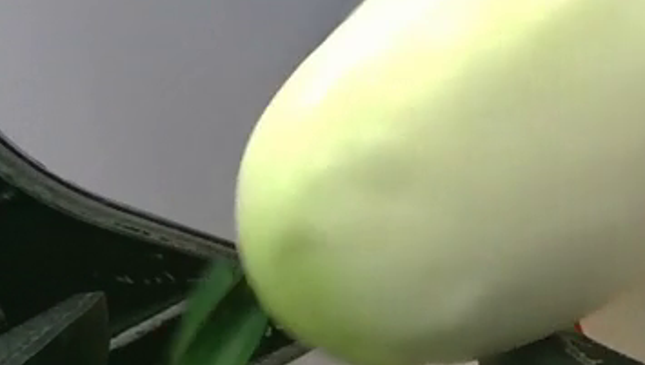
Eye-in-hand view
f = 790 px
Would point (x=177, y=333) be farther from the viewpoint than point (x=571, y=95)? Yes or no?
yes
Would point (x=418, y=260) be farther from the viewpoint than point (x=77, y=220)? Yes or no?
no
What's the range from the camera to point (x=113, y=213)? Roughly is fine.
175 mm
